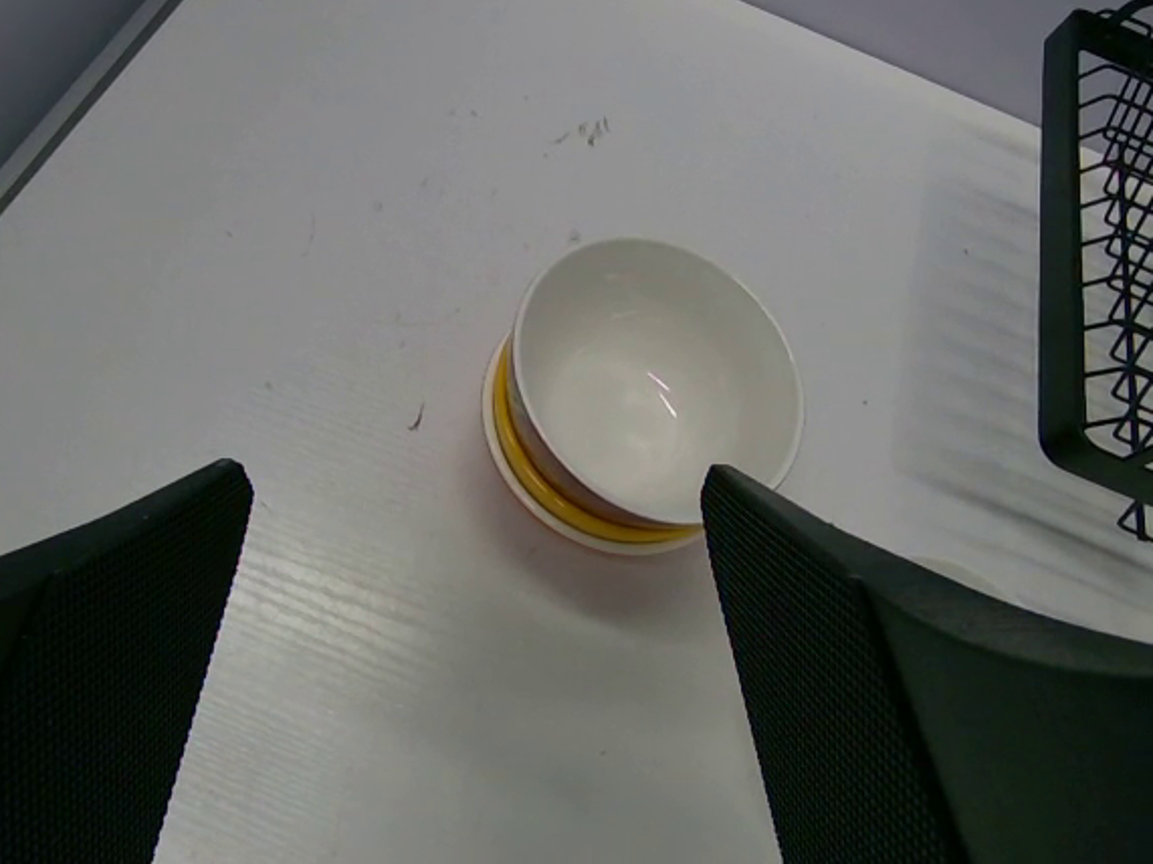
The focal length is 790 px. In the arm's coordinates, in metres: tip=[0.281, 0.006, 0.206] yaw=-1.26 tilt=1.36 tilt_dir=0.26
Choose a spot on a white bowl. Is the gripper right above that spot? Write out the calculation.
White bowl: at (653, 368)
Going straight down, the gripper lands at: (387, 644)
Gap right in the picture ~ 0.100 m
Gap up in the picture ~ 0.109 m
Picture right, in the arm's axes = (cos(yaw), sin(yaw)) = (cos(-1.26), sin(-1.26)) = (0.306, -0.952)
Picture up, in the arm's axes = (-sin(yaw), cos(yaw)) = (0.952, 0.306)
Move = gap right * picture right + gap up * picture up = 0.100 * (0.306, -0.952) + 0.109 * (0.952, 0.306) = (0.134, -0.062) m
Target = tip + move = (0.281, 0.006) + (0.134, -0.062) = (0.415, -0.056) m
Distance to move = sqrt(0.134**2 + (-0.062)**2) = 0.148 m
Lined up (within 0.02 m)? 0.148 >= 0.02, so no
